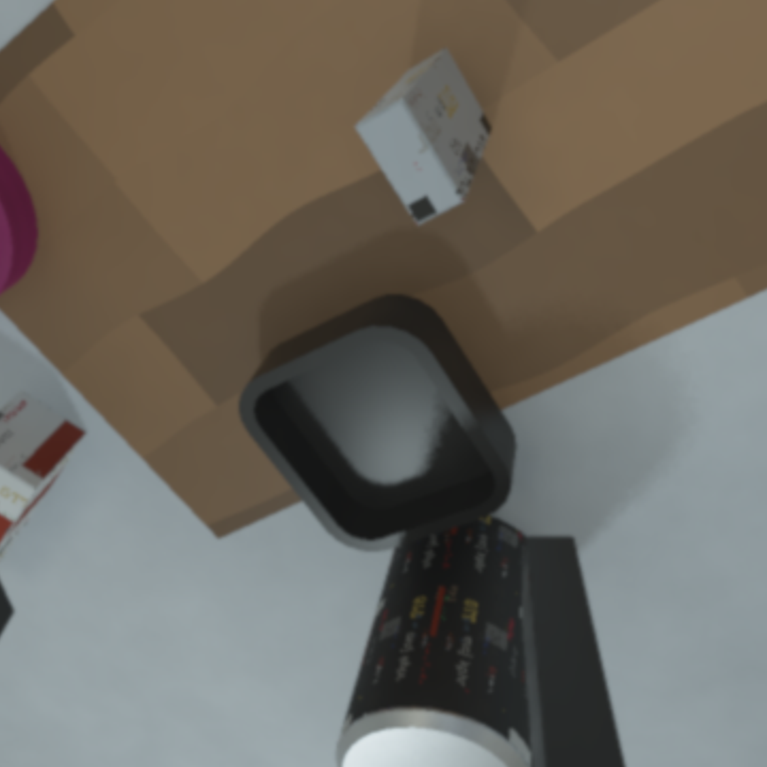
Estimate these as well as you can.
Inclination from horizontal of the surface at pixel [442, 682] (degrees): 90
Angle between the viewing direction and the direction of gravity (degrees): 36
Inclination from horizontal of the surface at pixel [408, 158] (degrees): 0
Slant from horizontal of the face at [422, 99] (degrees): 90
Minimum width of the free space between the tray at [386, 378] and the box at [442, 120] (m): 0.06
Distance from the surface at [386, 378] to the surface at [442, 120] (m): 0.13
